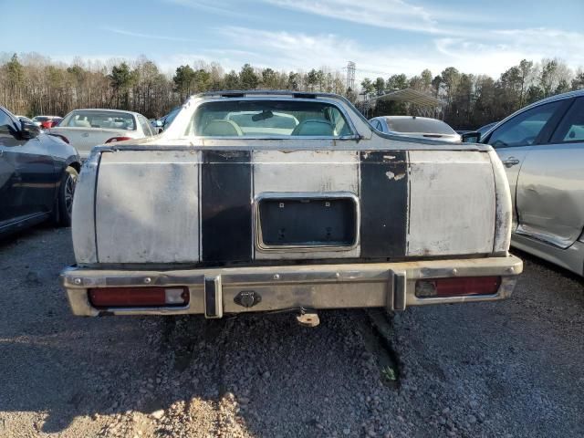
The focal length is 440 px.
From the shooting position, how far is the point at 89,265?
2154 millimetres

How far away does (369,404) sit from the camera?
2307 mm

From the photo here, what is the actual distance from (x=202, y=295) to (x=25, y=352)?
4.99 ft

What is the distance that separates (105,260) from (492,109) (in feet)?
163

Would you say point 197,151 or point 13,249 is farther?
point 13,249

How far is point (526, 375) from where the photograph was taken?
2.60 m

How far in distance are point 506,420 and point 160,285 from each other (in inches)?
71.7

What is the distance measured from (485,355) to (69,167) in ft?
18.5

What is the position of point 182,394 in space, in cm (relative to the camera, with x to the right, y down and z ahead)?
(-59, 95, 241)

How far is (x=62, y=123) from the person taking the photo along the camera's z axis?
981 centimetres

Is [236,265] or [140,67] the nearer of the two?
[236,265]

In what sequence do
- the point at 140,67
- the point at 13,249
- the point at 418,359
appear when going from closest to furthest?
the point at 418,359 → the point at 13,249 → the point at 140,67

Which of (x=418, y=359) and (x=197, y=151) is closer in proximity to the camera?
(x=197, y=151)

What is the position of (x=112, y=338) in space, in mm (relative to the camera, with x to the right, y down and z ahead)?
(-1221, 817, 3029)

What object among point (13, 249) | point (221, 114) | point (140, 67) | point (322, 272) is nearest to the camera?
point (322, 272)

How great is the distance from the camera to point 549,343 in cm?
300

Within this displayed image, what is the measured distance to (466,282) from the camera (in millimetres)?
2301

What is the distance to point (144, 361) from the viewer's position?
2738 millimetres

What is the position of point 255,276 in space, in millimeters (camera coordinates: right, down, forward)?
(-176, 272, 2123)

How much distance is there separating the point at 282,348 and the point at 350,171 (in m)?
1.32

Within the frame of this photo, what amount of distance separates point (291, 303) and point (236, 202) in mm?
570

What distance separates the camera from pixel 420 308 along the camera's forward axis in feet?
11.8

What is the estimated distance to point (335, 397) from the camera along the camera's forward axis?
2377 mm
